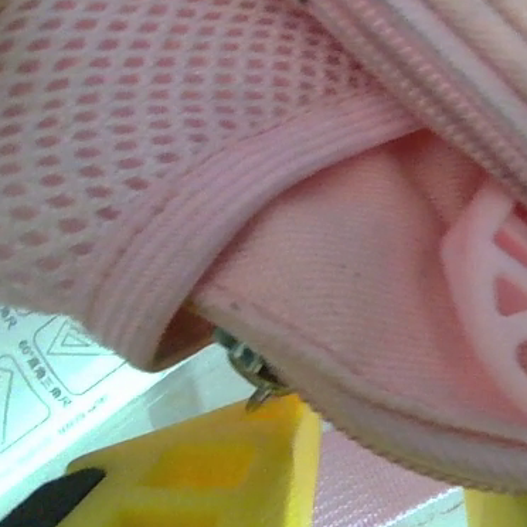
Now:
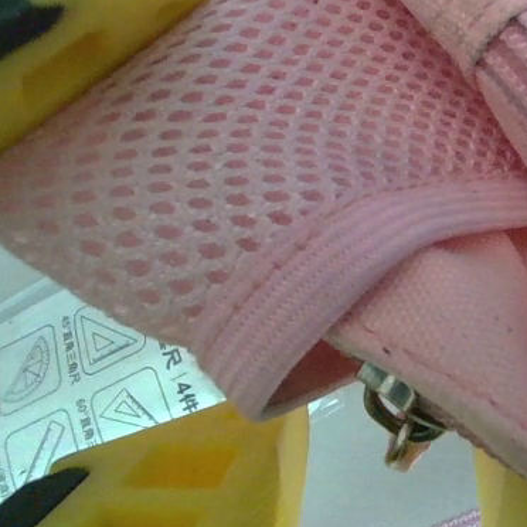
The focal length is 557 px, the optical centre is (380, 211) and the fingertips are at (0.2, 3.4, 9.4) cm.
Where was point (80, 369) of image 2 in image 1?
[13, 311]
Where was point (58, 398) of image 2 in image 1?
out of view
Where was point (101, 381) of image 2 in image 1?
[39, 319]
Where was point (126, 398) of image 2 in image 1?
[70, 331]
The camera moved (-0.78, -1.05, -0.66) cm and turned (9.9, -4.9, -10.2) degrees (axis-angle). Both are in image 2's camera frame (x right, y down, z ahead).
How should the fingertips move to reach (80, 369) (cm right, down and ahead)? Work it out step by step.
Same point in image 1: (13, 311)
Lens distortion: small
Corrected for the turn = (13, 311) rotated by (-9.9, 4.9, 10.2) degrees = (46, 343)
Parallax in x = 46 - 80 = -34 px
Pixels from centre = 46 - 380 = -334 px
Depth = (focal length * move right - pixels from centre * move ahead) / parallax = (557 * (-0.78) - (-334) * (-0.66)) / (-34) = (-434.46 - 220.44) / (-34) = -654.9 / (-34) = 19.3 cm
Right of the camera ~ -10.6 cm
Down from the camera ~ 5.5 cm
Offset = (right, down, depth) - fingertips = (-10.6, 5.5, 19.3) - (0.2, 3.4, 9.4) = (-10.8, 2.1, 9.9) cm
Would the fingertips close on that exact spot? no
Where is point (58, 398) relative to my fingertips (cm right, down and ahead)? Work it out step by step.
Same point in image 1: out of view, so can't triangulate
Depth ~ 18.5 cm
Right of the camera = (x - centre x) * depth / focal length = (58 - 380) * 18.5 / 557 = -10.7 cm
Down from the camera = (y - centre y) * depth / focal length = (398 - 211) * 18.5 / 557 = 6.2 cm
Offset = (right, down, depth) - fingertips = (-10.7, 6.2, 18.5) - (0.2, 3.4, 9.4) = (-10.9, 2.8, 9.1) cm
Would the fingertips close on that exact spot? no
